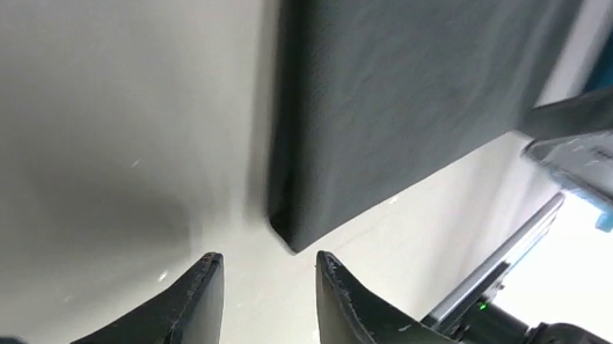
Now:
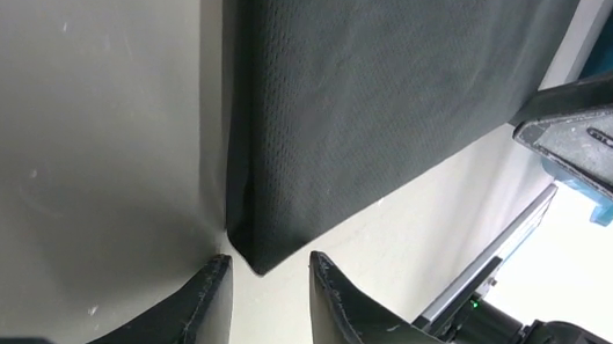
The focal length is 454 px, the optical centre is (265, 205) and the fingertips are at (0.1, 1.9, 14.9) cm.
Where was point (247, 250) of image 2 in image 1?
[284, 232]
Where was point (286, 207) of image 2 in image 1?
[318, 197]
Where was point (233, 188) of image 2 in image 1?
[275, 180]
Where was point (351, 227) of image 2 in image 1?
[367, 222]
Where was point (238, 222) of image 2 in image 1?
[278, 209]
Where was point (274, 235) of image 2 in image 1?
[307, 220]
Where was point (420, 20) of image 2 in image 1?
[428, 46]
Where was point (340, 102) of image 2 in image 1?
[362, 112]
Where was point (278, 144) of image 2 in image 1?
[315, 144]
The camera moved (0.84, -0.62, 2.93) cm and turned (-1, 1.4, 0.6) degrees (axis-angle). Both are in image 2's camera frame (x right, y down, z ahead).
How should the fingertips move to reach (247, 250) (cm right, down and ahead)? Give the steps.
Match in image 1: (284, 232)
Lens distortion: small
Corrected for the turn = (284, 232) rotated by (1, -1.4, -0.6) degrees = (273, 224)
Parallax in x = 273 - 247 = 26 px
Pixels from centre = 273 - 265 = 8 px
Depth = (focal length * move right - pixels from centre * move ahead) / parallax = (454 * 0.84 - 8 * 2.93) / 26 = (381.36 - 23.44) / 26 = 357.92 / 26 = 13.8 cm
Right of the camera = (x - centre x) * depth / focal length = (247 - 265) * 13.8 / 454 = -0.5 cm
Down from the camera = (y - centre y) * depth / focal length = (250 - 205) * 13.8 / 454 = 1.4 cm
Offset = (right, down, depth) - fingertips = (-0.5, 1.4, 13.8) - (0.1, 1.9, 14.9) = (-0.6, -0.5, -1.1) cm
Between the fingers? maybe
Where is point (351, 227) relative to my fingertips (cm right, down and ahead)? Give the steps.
Match in image 1: (367, 222)
Lens distortion: small
Corrected for the turn = (367, 222) rotated by (1, -1.4, -0.6) degrees = (355, 213)
Parallax in y = 213 - 227 = -14 px
Pixels from centre = 213 - 205 = 8 px
Depth = (focal length * move down - pixels from centre * move ahead) / parallax = (454 * (-0.62) - 8 * 2.93) / (-14) = (-281.48 - 23.44) / (-14) = -304.92 / (-14) = 21.8 cm
Right of the camera = (x - centre x) * depth / focal length = (351 - 265) * 21.8 / 454 = 4.1 cm
Down from the camera = (y - centre y) * depth / focal length = (227 - 205) * 21.8 / 454 = 1.1 cm
Offset = (right, down, depth) - fingertips = (4.1, 1.1, 21.8) - (0.1, 1.9, 14.9) = (4.0, -0.8, 6.9) cm
Between the fingers? no
